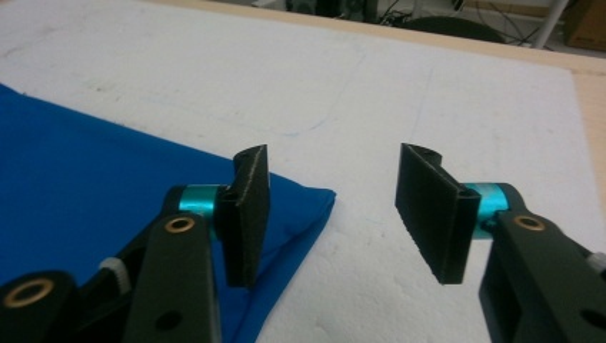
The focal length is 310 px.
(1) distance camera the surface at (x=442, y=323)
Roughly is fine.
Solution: 15 centimeters
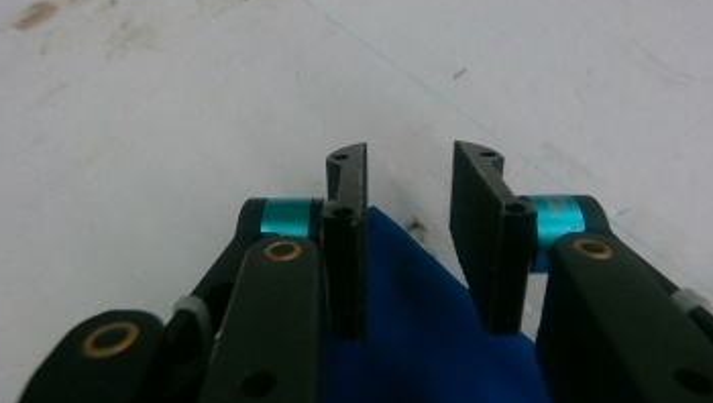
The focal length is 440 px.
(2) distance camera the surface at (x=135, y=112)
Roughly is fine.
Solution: 15 centimeters
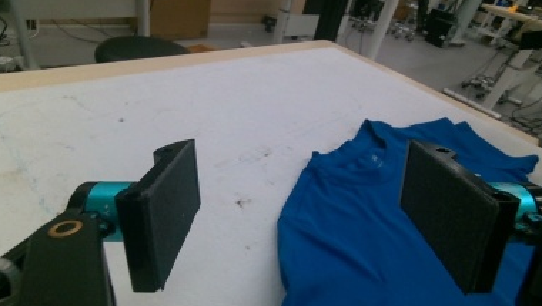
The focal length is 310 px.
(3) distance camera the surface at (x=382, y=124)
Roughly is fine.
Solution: 40 centimeters
